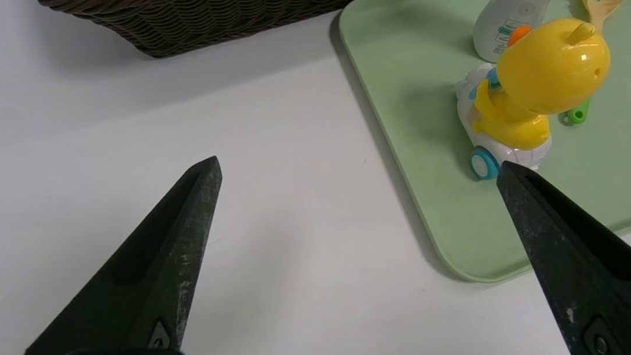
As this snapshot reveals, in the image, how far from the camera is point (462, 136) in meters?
0.300

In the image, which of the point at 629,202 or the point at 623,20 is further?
the point at 623,20

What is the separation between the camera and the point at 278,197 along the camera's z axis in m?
0.287

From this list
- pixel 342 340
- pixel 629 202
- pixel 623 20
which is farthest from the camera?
pixel 623 20

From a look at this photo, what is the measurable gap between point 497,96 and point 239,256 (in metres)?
0.211

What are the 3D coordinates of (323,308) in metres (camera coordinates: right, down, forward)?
(0.006, 0.091, 0.256)

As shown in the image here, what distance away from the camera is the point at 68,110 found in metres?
0.321

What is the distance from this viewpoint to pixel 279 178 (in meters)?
0.293

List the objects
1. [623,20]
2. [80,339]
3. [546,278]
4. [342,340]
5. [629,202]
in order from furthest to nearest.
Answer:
[623,20] > [629,202] > [342,340] > [546,278] > [80,339]

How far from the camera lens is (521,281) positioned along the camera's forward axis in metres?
0.258

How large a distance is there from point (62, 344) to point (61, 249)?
0.258 m

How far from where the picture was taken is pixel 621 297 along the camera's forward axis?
0.068 meters

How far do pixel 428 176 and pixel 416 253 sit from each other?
61 millimetres

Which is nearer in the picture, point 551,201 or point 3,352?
point 551,201

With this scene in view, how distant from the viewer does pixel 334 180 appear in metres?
0.291

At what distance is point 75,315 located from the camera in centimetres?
6.8

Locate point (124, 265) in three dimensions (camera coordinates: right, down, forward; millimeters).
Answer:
(-39, 18, 78)

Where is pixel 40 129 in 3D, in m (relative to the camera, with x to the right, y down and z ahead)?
(-0.227, -0.040, 0.315)

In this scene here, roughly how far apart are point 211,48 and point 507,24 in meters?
0.250

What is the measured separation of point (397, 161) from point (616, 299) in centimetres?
22.3

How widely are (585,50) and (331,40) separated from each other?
20.9 centimetres

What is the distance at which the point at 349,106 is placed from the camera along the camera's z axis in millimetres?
316

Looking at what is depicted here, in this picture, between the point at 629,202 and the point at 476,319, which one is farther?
the point at 629,202
